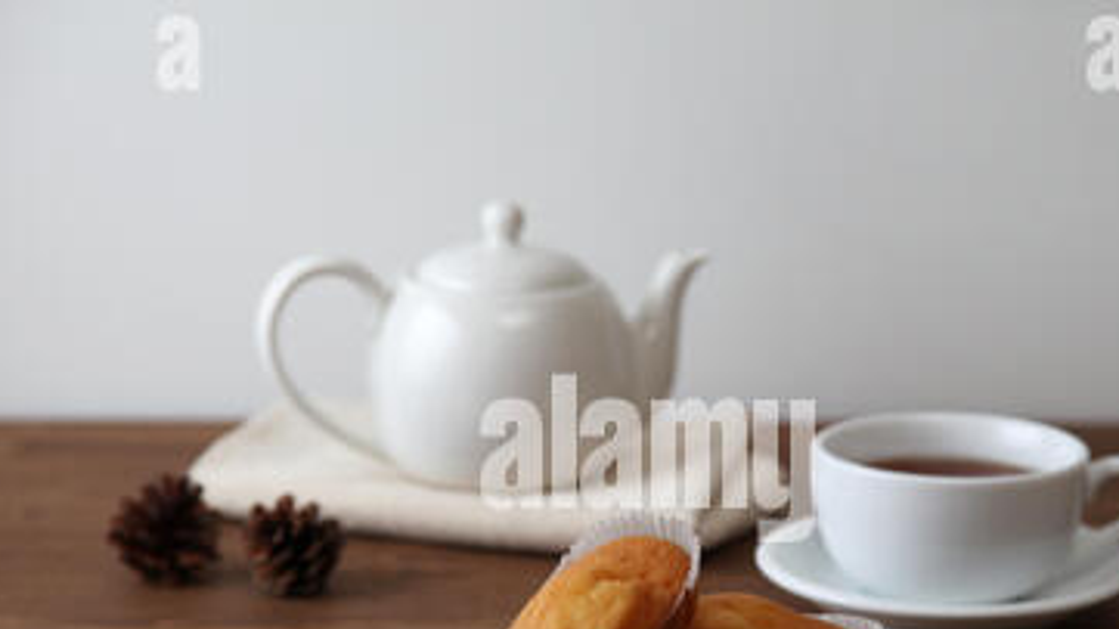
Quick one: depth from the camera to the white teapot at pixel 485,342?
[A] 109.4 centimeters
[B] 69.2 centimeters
[A]
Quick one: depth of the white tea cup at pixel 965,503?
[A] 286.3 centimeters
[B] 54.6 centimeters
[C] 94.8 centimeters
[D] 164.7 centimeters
[C]
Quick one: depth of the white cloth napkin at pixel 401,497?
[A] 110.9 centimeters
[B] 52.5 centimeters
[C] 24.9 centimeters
[A]
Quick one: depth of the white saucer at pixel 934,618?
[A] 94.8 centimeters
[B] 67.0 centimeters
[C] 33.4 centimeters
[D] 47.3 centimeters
[A]
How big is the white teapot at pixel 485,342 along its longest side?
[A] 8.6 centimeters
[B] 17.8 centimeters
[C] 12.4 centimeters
[B]
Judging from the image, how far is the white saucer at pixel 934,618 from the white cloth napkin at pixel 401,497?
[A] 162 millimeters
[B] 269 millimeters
[B]
